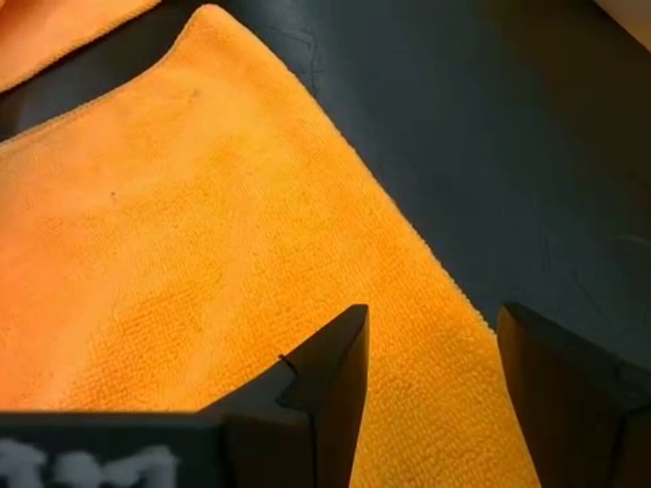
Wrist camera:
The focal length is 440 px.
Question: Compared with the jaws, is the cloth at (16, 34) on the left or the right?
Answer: Left.

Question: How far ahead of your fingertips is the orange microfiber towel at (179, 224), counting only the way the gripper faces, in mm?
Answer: It's 73 millimetres.

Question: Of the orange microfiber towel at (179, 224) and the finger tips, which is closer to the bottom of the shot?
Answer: The finger tips are nearer the bottom of the shot than the orange microfiber towel at (179, 224).

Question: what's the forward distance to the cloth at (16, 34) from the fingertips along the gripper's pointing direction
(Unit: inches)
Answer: Something like 9.1 inches.

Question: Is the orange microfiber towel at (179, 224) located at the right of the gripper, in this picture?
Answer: no

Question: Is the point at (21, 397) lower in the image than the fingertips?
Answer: Yes.

